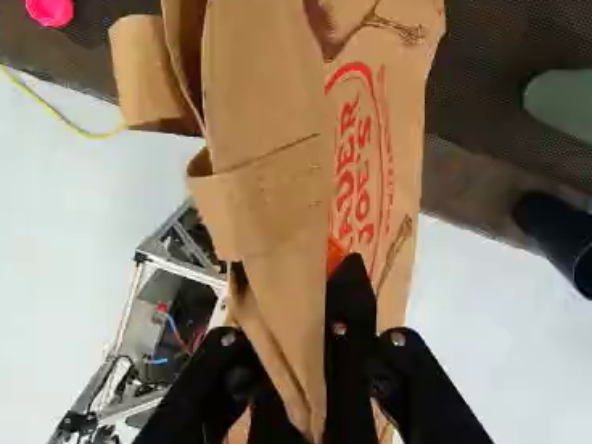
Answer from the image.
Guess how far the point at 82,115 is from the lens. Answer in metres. It's about 1.220 m away.
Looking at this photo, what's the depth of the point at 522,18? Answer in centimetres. The camera is 47.5 cm from the point at 522,18.
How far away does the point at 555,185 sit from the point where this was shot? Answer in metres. Depth: 0.569 m.
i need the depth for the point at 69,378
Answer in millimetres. Looks like 1659 mm.
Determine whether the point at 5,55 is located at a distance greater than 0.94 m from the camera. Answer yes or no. no
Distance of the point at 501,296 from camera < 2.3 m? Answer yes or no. yes
